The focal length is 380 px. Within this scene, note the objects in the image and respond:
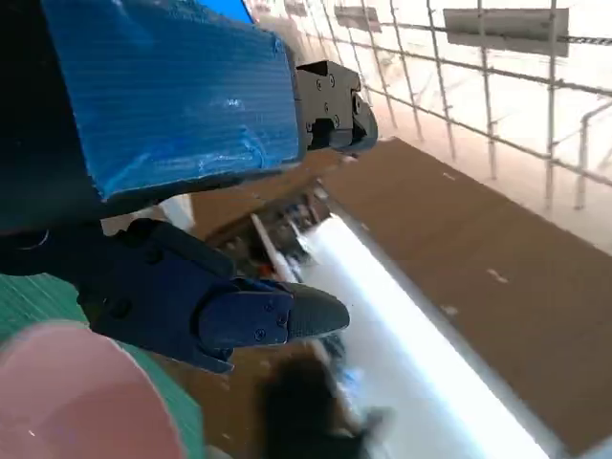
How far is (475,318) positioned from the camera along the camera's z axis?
2.130m

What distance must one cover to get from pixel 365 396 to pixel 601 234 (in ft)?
6.228

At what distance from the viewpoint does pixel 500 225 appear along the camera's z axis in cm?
260.1

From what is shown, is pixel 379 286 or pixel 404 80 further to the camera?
pixel 404 80

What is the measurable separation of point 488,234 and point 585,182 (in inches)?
30.60

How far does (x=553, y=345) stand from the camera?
6.133ft

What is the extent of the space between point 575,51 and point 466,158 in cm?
133.9

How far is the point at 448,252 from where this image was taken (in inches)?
100.89

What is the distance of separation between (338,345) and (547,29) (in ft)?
7.747

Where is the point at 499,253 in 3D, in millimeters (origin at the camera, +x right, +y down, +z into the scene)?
(1261, 142, 2415)

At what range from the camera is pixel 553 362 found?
1810 millimetres

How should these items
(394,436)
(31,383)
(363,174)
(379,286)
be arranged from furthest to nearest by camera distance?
1. (363,174)
2. (379,286)
3. (394,436)
4. (31,383)

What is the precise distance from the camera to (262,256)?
314.8 centimetres

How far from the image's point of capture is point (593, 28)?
2091 millimetres

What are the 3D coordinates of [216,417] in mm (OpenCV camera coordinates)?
(-454, 956, 1920)

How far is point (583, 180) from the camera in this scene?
2.584 meters

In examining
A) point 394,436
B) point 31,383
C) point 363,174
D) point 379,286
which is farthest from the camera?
point 363,174

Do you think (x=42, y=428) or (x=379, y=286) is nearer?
(x=42, y=428)

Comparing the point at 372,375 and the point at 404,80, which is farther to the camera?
the point at 404,80

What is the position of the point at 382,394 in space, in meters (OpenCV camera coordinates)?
(0.422, 0.879, 2.019)

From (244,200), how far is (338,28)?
7.934 ft

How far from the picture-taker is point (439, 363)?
2056mm

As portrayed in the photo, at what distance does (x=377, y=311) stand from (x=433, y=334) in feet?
1.249
